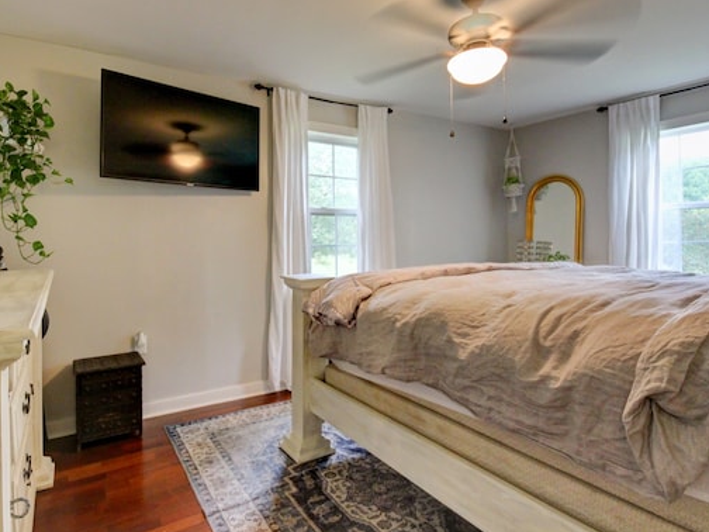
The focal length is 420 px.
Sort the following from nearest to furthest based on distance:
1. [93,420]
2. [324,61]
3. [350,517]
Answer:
1. [350,517]
2. [93,420]
3. [324,61]

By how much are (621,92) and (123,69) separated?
373 centimetres

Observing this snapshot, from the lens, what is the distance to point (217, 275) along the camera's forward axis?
119 inches

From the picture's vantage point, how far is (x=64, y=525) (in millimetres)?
1694

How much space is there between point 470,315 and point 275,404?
2029mm

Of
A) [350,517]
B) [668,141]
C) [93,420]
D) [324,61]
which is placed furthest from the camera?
[668,141]

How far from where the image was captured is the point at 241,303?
10.3 feet

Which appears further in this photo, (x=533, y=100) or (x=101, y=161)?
(x=533, y=100)

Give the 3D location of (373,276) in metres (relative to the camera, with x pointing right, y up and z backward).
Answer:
(0.08, -0.05, -1.91)

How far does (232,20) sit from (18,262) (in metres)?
1.85

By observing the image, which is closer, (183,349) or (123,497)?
(123,497)

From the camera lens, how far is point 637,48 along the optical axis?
265 cm

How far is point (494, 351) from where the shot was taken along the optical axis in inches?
47.7

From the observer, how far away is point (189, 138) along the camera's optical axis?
107 inches

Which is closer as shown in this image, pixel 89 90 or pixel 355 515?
pixel 355 515

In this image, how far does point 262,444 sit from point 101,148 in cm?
196

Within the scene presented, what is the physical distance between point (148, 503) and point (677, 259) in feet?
13.3

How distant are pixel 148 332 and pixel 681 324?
2795 millimetres

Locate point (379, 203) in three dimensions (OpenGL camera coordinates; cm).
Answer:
(21, 55, -367)

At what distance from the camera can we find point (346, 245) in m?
3.70

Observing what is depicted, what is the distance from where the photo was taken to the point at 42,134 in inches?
84.1

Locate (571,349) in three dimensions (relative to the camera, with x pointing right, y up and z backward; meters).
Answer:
(0.54, -0.21, -1.08)

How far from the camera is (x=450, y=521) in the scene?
174 centimetres
